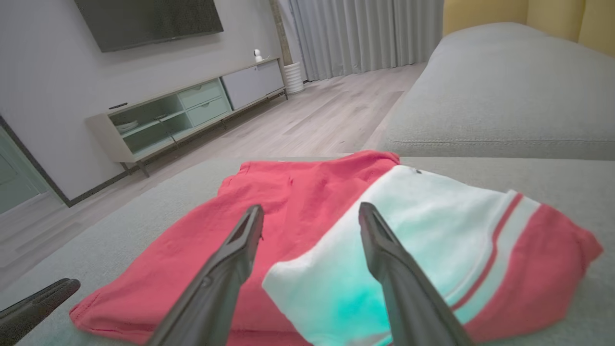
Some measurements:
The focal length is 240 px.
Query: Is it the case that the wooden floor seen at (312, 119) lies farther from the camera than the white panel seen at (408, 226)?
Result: Yes.
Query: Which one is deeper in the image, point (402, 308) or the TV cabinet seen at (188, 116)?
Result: The TV cabinet seen at (188, 116) is the more distant one.
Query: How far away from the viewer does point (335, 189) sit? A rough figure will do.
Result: That's 25 cm.
